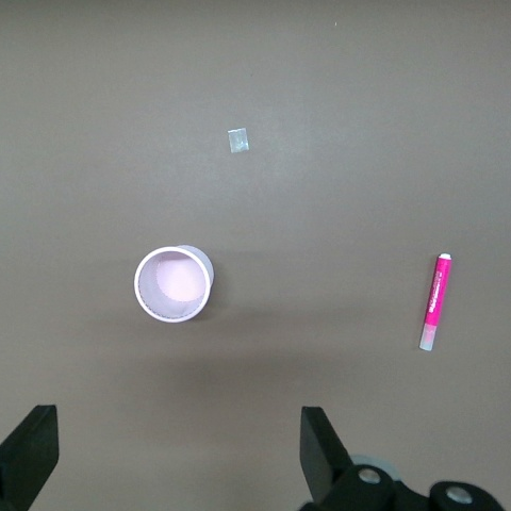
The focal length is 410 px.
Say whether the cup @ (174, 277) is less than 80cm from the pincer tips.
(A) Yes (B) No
A
